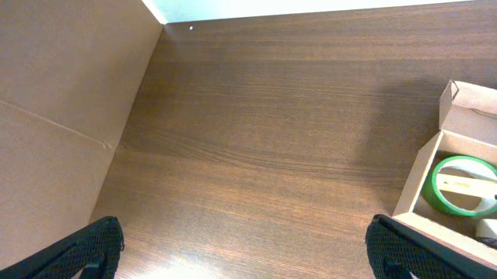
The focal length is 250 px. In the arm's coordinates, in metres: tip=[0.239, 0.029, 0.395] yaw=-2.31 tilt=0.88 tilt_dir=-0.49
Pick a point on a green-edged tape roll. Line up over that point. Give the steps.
Green-edged tape roll: at (432, 194)
Spot straight below the gripper: (312, 240)
Gap right in the image ≈ 0.191 m
Gap up in the image ≈ 0.066 m
Image right, in the arm's axes = (cos(yaw), sin(yaw)) = (cos(-2.31), sin(-2.31)) = (-0.674, -0.739)
Image up, in the arm's axes = (-sin(yaw), cos(yaw)) = (0.739, -0.674)
Move = gap right × image right + gap up × image up = 0.191 × (-0.674, -0.739) + 0.066 × (0.739, -0.674) = (-0.080, -0.186) m
Goal = tip + move = (0.239, 0.029) + (-0.080, -0.186) = (0.159, -0.157) m
Length of the move = √((-0.080)² + (-0.186)²) = 0.202 m
Lined up to begin with (within 0.02 m)? 0.202 ≥ 0.02, so no
